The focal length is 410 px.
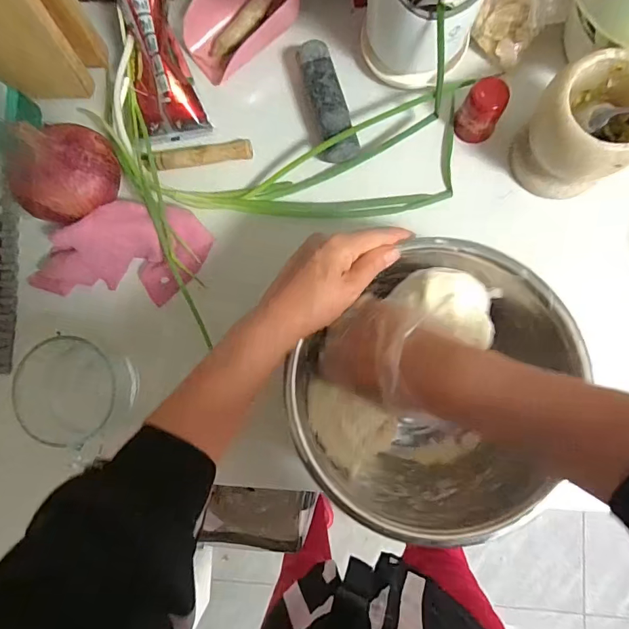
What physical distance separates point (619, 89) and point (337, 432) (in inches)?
16.07

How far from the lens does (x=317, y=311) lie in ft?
1.05

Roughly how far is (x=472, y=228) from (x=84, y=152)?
19.24 inches

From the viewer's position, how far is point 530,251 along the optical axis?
0.54 metres

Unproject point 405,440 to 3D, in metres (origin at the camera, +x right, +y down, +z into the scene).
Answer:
(0.099, 0.137, 0.447)

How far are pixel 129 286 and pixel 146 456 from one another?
10.91 inches

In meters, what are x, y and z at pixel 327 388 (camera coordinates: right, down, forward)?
(0.011, 0.067, 0.372)

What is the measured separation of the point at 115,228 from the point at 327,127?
0.841 feet

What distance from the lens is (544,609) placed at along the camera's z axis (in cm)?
112.3

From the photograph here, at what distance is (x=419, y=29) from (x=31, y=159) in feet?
1.32

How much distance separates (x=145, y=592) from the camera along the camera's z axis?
0.25 metres

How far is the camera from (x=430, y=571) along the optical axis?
0.78m

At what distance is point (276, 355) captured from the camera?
307mm

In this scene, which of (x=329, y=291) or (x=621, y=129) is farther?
(x=621, y=129)

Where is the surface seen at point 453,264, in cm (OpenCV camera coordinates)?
(12.8, -4.7, 38.0)

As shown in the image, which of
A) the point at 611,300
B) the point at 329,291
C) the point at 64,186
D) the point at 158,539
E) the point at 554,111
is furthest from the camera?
the point at 611,300

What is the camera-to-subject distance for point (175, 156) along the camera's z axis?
0.48 m

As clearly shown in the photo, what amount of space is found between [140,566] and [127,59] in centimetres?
50.3

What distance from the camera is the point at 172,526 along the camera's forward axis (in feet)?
0.88

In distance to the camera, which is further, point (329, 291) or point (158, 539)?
point (329, 291)

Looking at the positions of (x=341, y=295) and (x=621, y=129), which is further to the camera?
(x=621, y=129)

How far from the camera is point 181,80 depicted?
46.6 centimetres

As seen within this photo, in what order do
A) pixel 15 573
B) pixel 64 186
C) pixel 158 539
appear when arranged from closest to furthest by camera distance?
1. pixel 15 573
2. pixel 158 539
3. pixel 64 186
